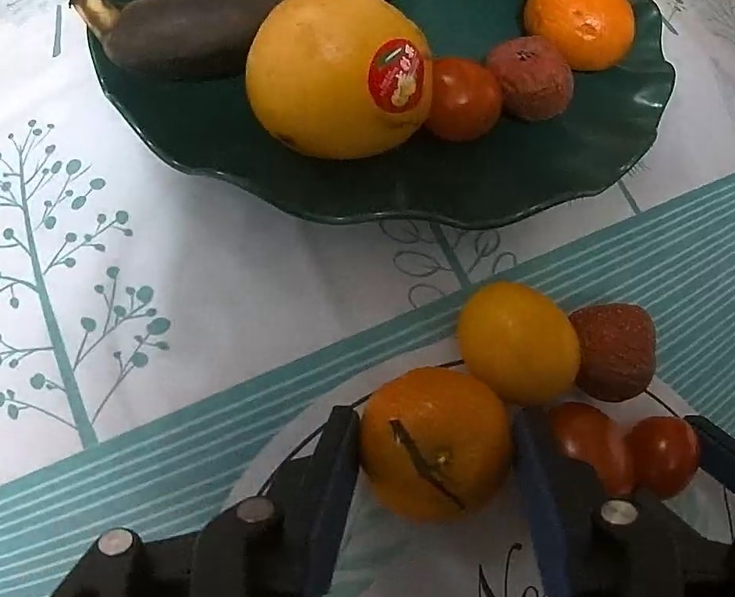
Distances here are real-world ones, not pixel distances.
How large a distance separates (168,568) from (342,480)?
4.2 cm

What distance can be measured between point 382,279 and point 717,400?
5.42 inches

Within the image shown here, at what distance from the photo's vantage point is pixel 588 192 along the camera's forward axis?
13.4 centimetres

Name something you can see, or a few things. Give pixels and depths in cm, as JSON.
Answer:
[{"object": "mandarin", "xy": [433, 443], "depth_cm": 10.3}, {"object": "green plate", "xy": [589, 177], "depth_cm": 14.2}]

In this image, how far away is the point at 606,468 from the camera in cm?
11.1

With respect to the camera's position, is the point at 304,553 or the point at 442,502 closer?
the point at 304,553

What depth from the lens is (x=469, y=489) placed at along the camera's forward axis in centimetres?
10.3

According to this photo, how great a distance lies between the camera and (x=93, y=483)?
0.122 metres

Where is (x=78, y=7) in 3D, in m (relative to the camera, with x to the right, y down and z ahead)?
(-0.104, -0.099, 0.121)

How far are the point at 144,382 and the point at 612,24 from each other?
0.680ft

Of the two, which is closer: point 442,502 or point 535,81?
point 442,502

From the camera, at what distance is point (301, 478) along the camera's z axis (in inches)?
3.69

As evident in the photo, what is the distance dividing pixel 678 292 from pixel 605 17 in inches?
4.42

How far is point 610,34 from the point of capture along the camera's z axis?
14.8 centimetres

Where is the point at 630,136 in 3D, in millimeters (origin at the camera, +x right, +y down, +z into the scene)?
(93, -59, 148)

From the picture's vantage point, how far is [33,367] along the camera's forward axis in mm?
128

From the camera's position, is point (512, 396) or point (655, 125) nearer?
point (512, 396)

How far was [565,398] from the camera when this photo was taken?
136 millimetres
